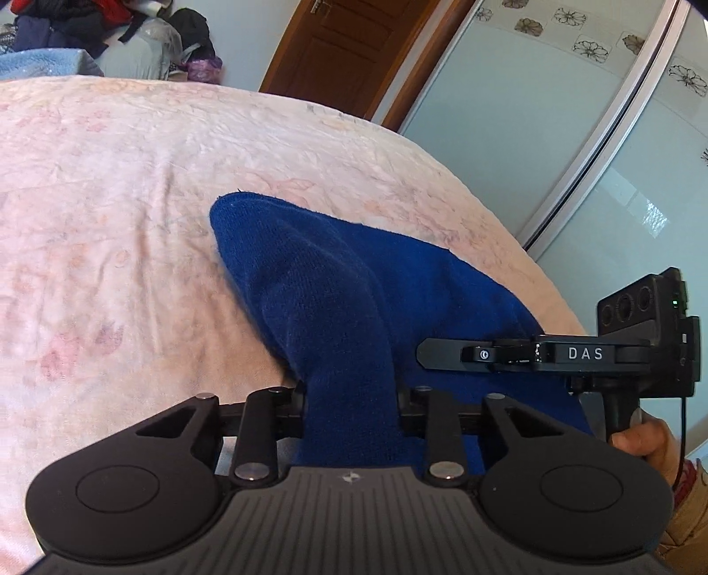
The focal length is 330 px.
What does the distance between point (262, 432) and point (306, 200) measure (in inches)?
10.05

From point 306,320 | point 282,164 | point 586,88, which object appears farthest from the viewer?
point 586,88

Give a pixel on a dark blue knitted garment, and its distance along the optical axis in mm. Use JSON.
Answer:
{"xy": [337, 282], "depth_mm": 148}

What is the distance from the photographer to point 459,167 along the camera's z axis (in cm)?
102.2

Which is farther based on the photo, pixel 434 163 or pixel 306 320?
pixel 434 163

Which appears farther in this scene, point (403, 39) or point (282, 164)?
point (403, 39)

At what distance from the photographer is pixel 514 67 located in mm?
788

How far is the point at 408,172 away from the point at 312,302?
0.43 m

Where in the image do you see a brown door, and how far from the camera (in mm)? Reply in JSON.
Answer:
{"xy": [354, 52], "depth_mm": 1876}

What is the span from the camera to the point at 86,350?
118 mm

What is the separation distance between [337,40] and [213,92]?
194.5 centimetres

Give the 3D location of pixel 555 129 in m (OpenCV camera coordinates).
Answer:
(0.569, -0.458, 0.706)

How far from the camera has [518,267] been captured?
0.44 m

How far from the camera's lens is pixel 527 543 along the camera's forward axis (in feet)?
0.12

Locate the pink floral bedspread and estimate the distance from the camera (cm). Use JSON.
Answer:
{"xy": [110, 199], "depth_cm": 18.7}

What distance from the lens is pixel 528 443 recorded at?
0.06 metres

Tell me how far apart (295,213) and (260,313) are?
2.54 inches

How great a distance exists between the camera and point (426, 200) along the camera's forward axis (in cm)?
44.6

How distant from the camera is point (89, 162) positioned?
7.83 inches

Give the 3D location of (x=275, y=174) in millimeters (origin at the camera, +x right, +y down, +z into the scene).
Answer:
(-76, -120, 311)
